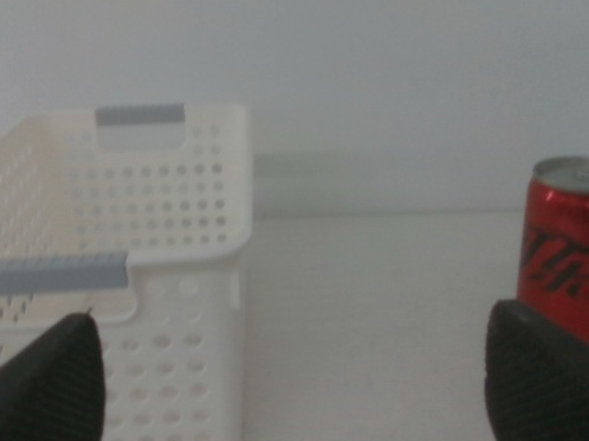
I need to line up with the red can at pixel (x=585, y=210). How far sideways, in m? About 0.139 m to the right.
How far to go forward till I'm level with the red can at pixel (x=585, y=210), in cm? 16.8 cm or so.
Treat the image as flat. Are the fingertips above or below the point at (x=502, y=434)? In the image, the fingertips are above the point at (x=502, y=434).
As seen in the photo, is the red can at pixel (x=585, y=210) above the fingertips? Yes.
